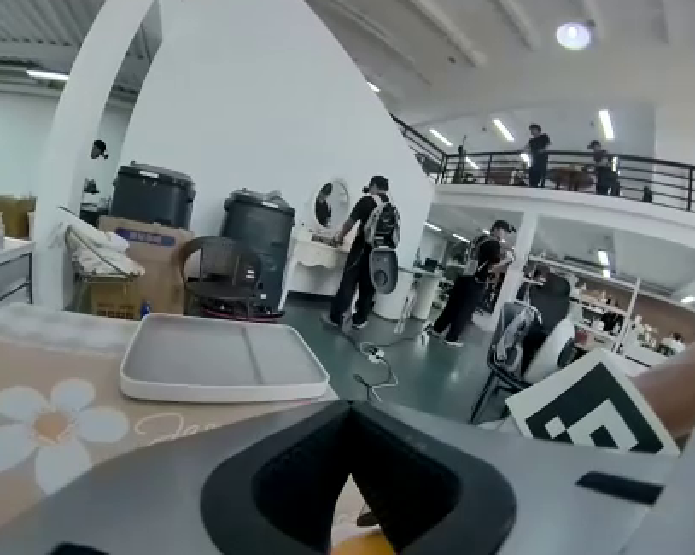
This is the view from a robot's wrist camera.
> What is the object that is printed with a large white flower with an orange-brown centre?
A table covering
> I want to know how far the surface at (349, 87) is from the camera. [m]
Somewhere near 2.58 metres.
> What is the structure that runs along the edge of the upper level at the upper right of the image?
A dark railing
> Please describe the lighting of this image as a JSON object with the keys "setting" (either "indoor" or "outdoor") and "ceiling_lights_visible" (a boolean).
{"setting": "indoor", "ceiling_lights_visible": true}
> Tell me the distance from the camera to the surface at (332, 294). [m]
Approximately 3.15 metres.
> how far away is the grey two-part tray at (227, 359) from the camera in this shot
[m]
It's roughly 0.38 metres from the lens.
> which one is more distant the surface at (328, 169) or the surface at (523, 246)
The surface at (523, 246) is further.
